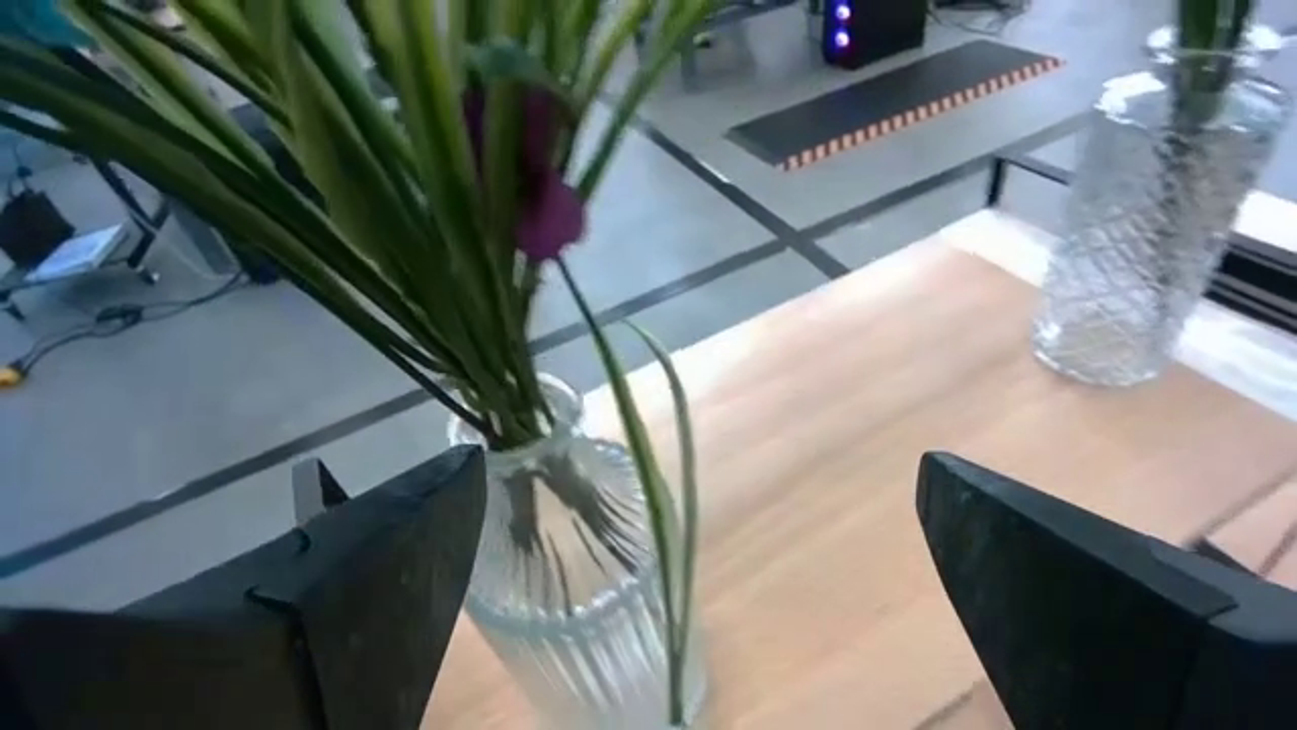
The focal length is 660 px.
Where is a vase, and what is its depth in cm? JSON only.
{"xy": [1190, 114], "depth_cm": 21.3}
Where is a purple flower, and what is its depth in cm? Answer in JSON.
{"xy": [552, 205], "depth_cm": 10.3}
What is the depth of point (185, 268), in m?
2.787
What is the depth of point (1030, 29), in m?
3.090
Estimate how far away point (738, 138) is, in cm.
277.5
